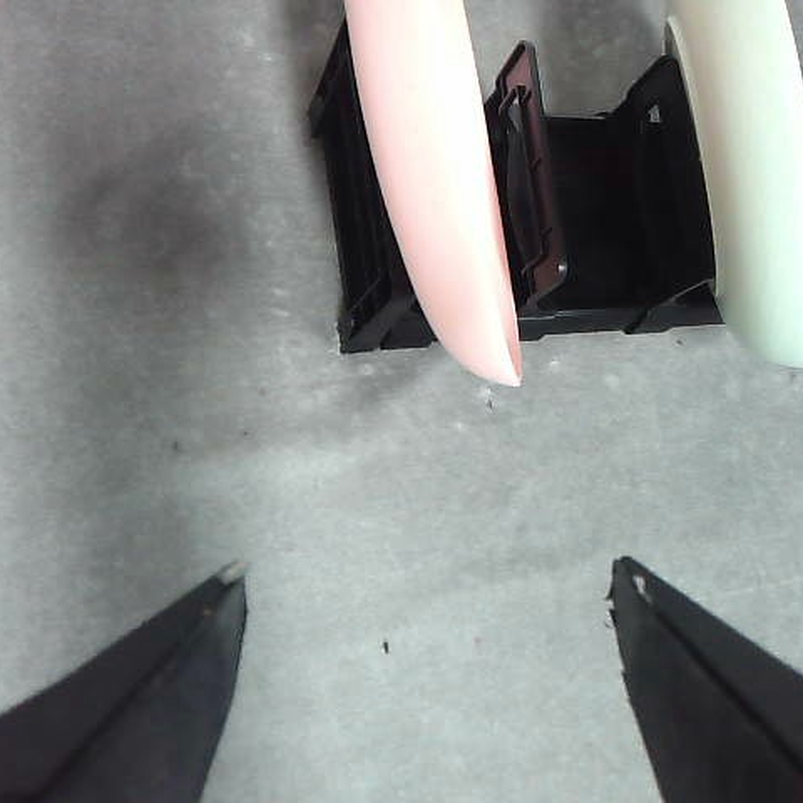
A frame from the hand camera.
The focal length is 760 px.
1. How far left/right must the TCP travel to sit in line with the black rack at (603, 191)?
9.1 centimetres right
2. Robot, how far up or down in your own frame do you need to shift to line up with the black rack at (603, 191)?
3.4 centimetres up
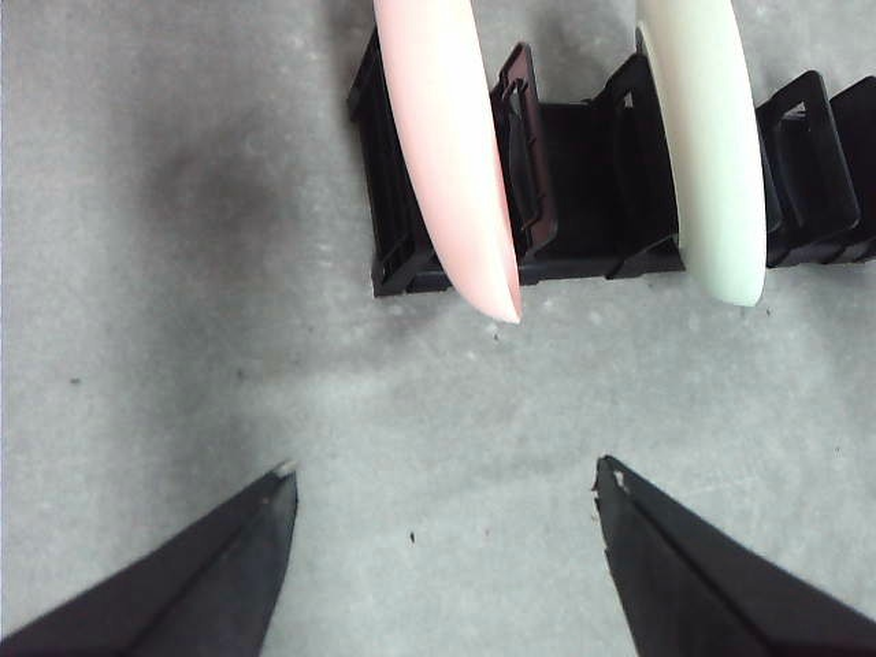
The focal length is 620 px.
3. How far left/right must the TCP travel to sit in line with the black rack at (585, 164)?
8.9 centimetres right
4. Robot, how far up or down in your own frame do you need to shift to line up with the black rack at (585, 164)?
2.9 centimetres up
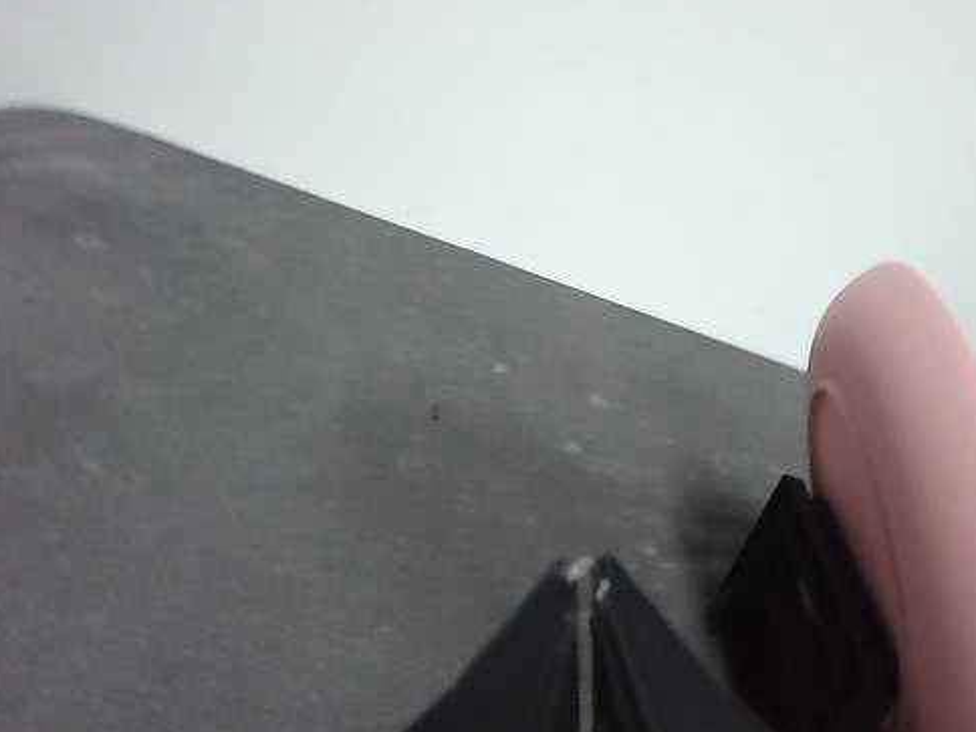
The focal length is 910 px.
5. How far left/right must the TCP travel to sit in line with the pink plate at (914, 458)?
9.4 centimetres right
